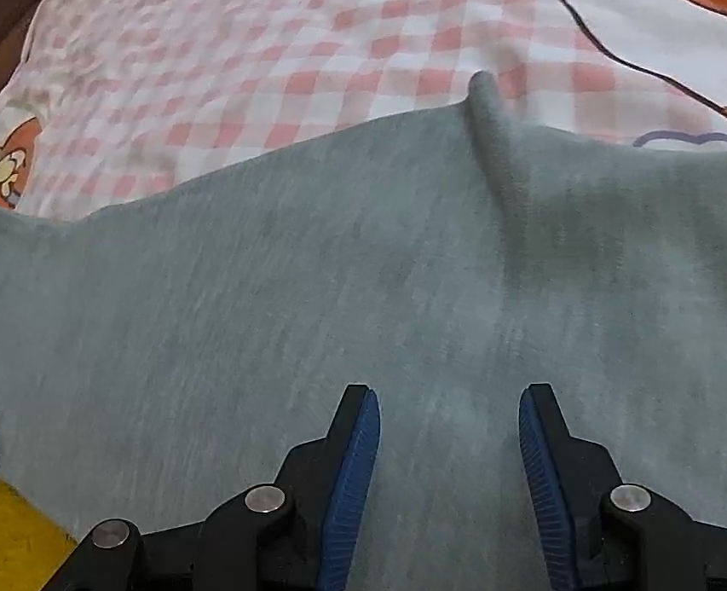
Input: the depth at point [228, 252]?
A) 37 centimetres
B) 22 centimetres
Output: B) 22 centimetres
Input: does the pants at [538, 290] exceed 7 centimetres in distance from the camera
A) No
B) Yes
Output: B) Yes
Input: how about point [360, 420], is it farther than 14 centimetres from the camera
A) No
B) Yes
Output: A) No
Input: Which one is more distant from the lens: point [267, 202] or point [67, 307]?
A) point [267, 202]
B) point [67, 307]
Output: B) point [67, 307]
